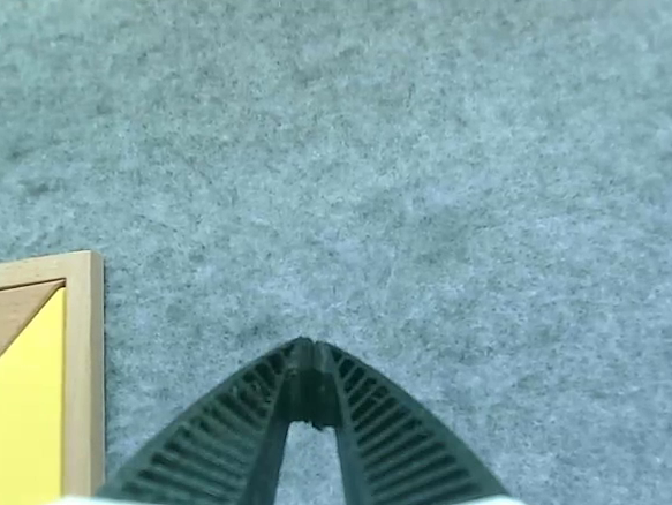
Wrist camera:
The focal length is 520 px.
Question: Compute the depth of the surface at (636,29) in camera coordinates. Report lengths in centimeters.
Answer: The surface at (636,29) sits about 19.6 centimeters away.

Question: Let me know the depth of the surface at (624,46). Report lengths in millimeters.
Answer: Looks like 194 millimeters.

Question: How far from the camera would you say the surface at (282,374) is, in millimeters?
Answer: 112 millimeters or so.

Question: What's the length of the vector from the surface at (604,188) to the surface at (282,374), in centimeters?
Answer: roughly 13.5 centimeters

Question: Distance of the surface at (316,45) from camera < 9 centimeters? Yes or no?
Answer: no

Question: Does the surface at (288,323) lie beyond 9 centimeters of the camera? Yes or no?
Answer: yes

